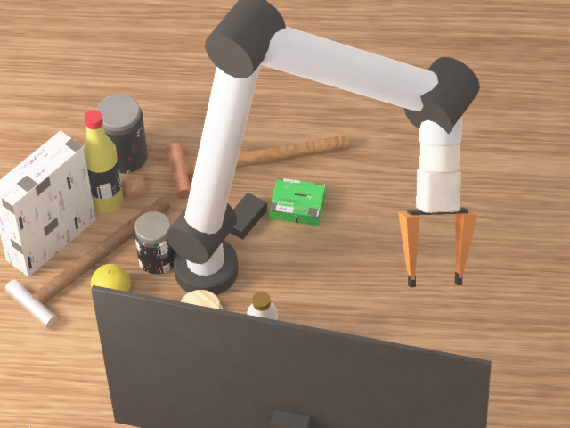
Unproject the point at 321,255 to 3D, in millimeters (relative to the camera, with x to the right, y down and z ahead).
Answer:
(65, 73, 3842)

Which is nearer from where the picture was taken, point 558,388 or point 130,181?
point 558,388

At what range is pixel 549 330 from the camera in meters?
3.729

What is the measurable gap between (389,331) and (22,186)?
668mm

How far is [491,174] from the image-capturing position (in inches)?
155.05

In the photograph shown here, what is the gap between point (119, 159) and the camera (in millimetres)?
3928

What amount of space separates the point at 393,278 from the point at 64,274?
0.570 meters

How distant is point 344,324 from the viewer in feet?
12.309

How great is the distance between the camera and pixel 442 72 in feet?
11.064

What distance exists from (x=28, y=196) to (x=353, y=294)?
58.3cm

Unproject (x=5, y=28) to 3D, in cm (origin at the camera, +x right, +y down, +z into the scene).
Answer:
(-53.4, -35.5, 419.5)

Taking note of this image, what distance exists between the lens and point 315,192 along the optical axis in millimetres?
3892

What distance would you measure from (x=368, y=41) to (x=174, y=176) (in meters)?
0.486

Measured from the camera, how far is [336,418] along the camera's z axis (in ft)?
10.828

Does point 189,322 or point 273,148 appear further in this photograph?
point 273,148

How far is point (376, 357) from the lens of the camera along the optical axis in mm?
3141

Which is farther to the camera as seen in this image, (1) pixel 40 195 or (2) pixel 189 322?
(1) pixel 40 195
